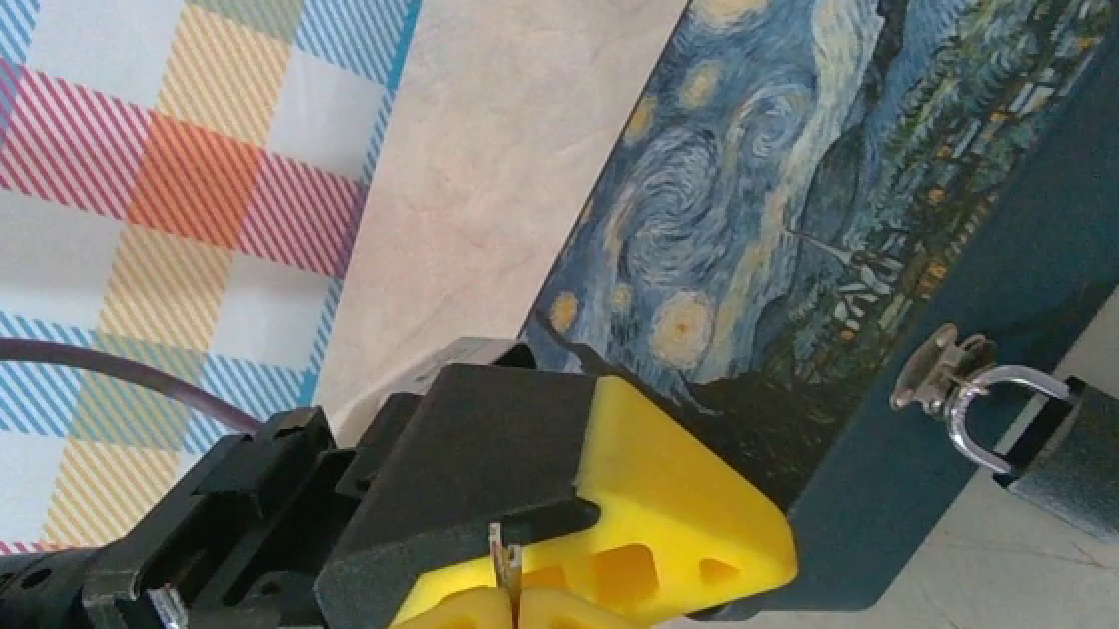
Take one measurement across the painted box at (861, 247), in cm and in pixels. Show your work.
Physical size ≈ 13.5 cm
Edges: (646, 83), (1009, 360)
Size in the image = sqrt((1009 - 646)^2 + (360 - 83)^2) = 457 px
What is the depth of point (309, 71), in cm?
65.5
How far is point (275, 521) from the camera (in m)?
0.128
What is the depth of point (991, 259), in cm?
17.1
